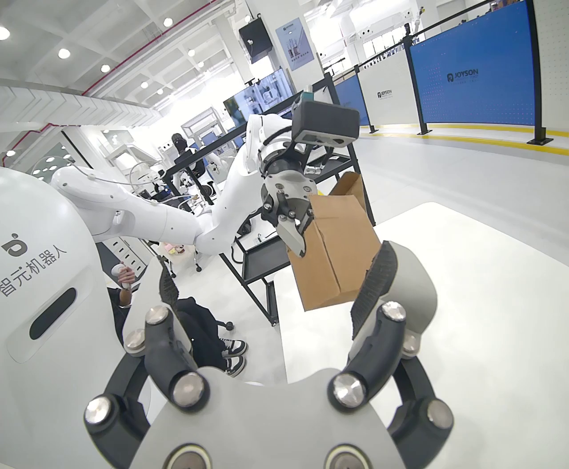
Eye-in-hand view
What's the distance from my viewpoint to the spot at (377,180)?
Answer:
About 2.64 meters.
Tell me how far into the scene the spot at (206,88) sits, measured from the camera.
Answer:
About 5.19 meters.
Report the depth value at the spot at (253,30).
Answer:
About 4.05 meters.
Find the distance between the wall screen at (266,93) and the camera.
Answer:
About 4.17 meters.
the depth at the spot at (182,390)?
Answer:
About 0.05 meters.
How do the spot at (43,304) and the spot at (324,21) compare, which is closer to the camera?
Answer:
The spot at (43,304).
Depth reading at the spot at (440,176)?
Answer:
About 2.08 meters.
